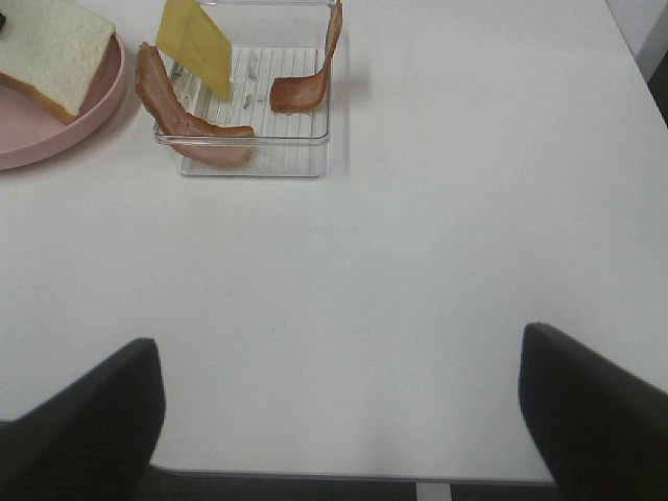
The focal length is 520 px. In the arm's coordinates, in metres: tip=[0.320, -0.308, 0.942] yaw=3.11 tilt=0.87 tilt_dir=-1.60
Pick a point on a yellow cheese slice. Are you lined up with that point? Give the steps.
Yellow cheese slice: pixel (191, 39)
Where the gripper would land if it went straight down: (323, 460)
Offset right in the picture ≈ -0.116 m
Offset up in the picture ≈ 0.334 m
Picture right, in the arm's axes = (cos(yaw), sin(yaw)) = (cos(3.11), sin(3.11)) = (-1.000, 0.032)
Picture up, in the arm's axes = (-sin(yaw), cos(yaw)) = (-0.032, -1.000)
Move = offset right * picture right + offset up * picture up = -0.116 * (-1.000, 0.032) + 0.334 * (-0.032, -1.000) = (0.105, -0.338) m
New position = tip + move = (0.320, -0.308) + (0.105, -0.338) = (0.425, -0.646) m
Distance to move = sqrt(0.105^2 + (-0.338)^2) = 0.354 m
Lined up (within 0.02 m)? 0.354 >= 0.02, so no
